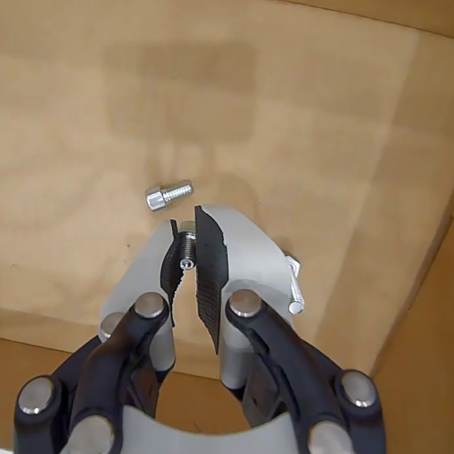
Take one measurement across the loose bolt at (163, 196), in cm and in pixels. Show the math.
True size ≈ 2.2 cm
Opposite edges: (147, 202), (192, 187)
Apparent size = √((192 − 147)² + (202 − 187)²) = 47 px
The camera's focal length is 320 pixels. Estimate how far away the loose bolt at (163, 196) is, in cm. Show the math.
Depth = focal length × true size ÷ apparent size = 320 × 2.2 ÷ 47 = 15.0 cm
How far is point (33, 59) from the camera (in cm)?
13.6
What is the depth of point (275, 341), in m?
0.077
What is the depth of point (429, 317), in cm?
14.8
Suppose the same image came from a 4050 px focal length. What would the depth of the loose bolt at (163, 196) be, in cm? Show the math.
Depth = focal length × true size ÷ apparent size = 4050 × 2.2 ÷ 47 = 189.6 cm
